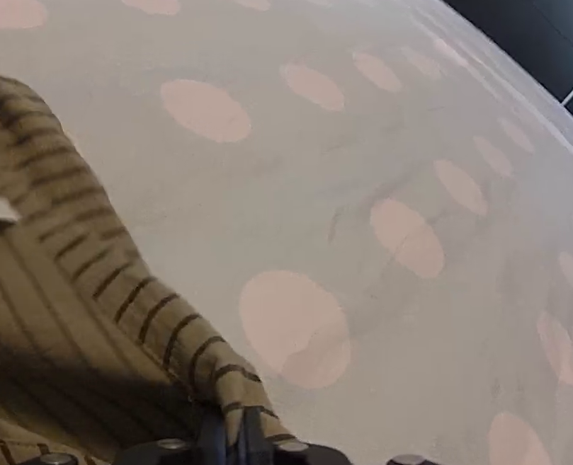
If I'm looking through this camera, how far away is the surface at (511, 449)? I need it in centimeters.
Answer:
Roughly 29.9 centimeters.
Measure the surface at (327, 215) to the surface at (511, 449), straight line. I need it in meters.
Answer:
Roughly 0.202 meters.
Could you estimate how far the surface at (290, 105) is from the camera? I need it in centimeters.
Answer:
Roughly 43.4 centimeters.
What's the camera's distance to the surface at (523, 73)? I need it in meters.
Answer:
Roughly 1.102 meters.
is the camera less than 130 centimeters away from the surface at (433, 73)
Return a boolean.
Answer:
True
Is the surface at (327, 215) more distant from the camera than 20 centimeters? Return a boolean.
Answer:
True
